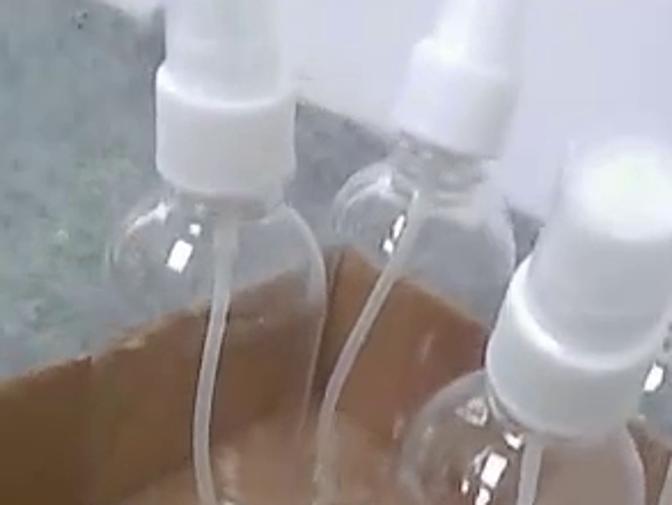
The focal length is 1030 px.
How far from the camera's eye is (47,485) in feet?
0.766

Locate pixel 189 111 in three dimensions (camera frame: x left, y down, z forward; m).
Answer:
(0.023, -0.022, 0.169)

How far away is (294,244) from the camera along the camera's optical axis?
18.8 centimetres

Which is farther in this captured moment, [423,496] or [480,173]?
[480,173]

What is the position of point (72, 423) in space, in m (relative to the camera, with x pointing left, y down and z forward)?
(0.057, 0.037, 0.230)

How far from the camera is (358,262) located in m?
0.220

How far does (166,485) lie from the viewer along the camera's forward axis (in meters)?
0.260

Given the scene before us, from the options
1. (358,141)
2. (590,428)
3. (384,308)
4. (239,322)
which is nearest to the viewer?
(590,428)

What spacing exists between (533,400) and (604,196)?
3.4cm

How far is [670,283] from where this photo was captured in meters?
0.127

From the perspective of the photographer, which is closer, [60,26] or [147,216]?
[147,216]

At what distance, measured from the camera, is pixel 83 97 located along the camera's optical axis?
1.437 ft

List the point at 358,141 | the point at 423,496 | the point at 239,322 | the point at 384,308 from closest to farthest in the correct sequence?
the point at 423,496, the point at 239,322, the point at 384,308, the point at 358,141

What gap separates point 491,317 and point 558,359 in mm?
88

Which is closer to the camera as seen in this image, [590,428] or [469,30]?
[590,428]

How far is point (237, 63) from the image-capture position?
0.543 ft

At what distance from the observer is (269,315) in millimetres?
190

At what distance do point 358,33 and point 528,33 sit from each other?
0.079 meters

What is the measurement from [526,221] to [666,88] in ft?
0.258

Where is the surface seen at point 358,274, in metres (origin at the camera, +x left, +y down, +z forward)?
(-0.005, 0.005, 0.227)

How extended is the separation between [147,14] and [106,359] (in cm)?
31.5

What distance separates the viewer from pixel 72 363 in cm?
22.2
